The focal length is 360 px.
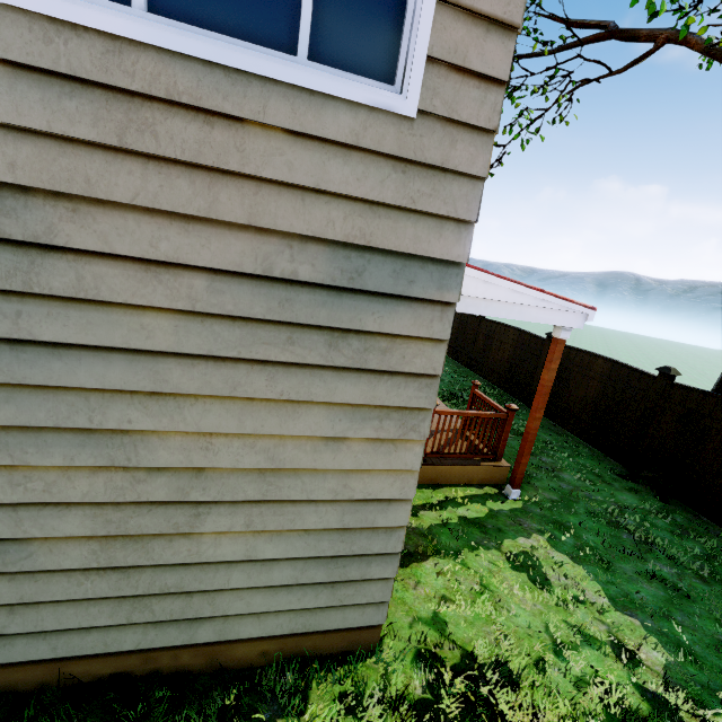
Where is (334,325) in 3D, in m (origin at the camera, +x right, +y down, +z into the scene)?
(-0.16, -0.22, 2.22)

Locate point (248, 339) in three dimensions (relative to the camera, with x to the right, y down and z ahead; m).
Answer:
(-0.67, -0.13, 2.14)

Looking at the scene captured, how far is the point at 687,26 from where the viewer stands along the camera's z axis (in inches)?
165

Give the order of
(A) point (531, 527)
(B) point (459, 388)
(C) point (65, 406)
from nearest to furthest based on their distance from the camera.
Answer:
(C) point (65, 406)
(A) point (531, 527)
(B) point (459, 388)

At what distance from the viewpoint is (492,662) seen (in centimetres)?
326

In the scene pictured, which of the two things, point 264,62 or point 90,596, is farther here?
point 90,596

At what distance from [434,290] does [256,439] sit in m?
1.50

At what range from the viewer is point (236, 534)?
2518 millimetres

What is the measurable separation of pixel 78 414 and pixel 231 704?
7.66ft

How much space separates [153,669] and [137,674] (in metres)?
0.12

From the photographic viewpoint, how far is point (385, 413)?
250 centimetres

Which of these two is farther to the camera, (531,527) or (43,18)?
(531,527)

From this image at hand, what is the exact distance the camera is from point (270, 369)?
2229 millimetres

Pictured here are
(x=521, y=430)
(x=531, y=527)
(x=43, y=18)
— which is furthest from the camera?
(x=521, y=430)

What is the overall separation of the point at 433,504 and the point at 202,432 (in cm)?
410

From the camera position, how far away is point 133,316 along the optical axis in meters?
1.97

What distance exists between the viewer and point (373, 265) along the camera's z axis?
7.15 feet

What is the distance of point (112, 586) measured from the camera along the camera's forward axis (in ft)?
7.92

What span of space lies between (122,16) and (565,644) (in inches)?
222

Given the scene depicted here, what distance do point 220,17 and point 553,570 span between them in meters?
5.86

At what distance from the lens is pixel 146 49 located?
1.66m

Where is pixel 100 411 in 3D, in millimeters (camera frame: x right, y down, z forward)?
(-1495, 289, 2076)

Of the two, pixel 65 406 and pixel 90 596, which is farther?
pixel 90 596
